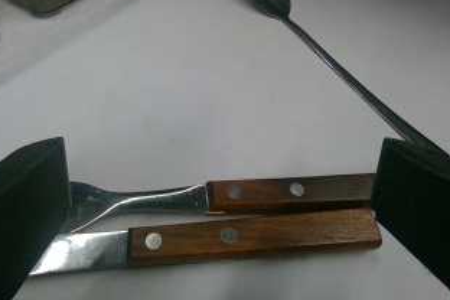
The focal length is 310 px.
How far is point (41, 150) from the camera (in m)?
0.07
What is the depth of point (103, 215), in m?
0.12
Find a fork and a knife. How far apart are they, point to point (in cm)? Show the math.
Fork: at (271, 195), depth ≈ 12.7 cm
Knife: at (341, 230), depth ≈ 11.9 cm
Difference in the image plane ≈ 2.7 cm
Depth difference = 12.7 − 11.9 = 0.8 cm
Total distance = √(difference in the image plane² + depth difference²) = √(2.7² + 0.8²) = 2.8 cm
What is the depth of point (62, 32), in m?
0.20
